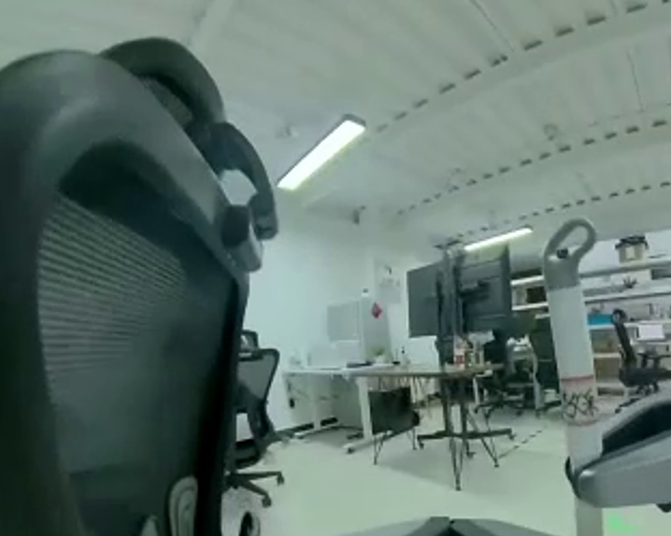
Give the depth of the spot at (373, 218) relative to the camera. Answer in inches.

around 190.3 inches

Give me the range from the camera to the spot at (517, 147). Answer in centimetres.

around 314.0 centimetres

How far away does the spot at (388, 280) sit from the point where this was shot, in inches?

around 182.4 inches

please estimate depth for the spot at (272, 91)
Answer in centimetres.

around 267.3 centimetres

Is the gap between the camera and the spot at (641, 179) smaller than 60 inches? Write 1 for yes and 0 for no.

0

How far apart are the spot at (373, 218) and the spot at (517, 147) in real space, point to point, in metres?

around 2.224 metres

